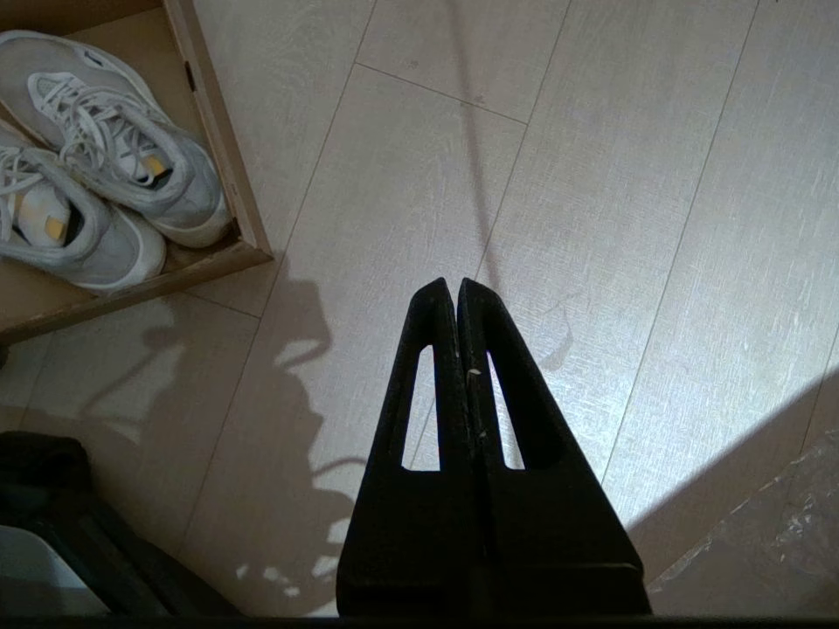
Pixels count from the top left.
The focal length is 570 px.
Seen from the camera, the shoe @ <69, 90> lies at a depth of 54 cm.
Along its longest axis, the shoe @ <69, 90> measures 28 cm.
